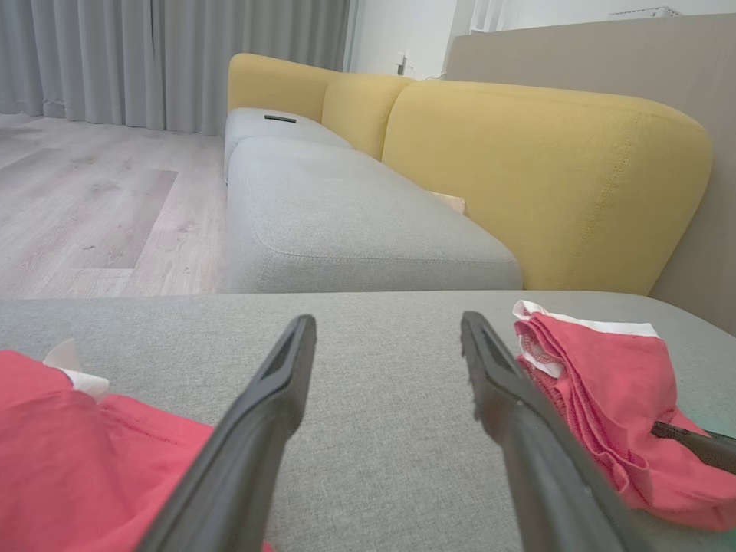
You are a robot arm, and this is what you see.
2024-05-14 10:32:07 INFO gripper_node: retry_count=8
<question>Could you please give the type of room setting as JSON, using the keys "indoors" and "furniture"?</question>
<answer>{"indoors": true, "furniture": "sofa"}</answer>
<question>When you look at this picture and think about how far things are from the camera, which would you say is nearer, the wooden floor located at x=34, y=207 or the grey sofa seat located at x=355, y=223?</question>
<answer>grey sofa seat</answer>
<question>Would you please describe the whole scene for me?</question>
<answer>Two gripper fingers reach over a padded fabric surface, with a bunched cloth on one side and a folded cloth on the other. Behind them, a long sofa with a rounded backrest runs towards a curtained part of the room. A pale floor stretches away on the left.</answer>
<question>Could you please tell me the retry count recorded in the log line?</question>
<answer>The retry count is 8.</answer>
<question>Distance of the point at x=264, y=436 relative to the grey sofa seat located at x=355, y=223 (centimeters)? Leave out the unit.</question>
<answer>63.6</answer>
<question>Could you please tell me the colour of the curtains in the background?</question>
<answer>The curtains are grey.</answer>
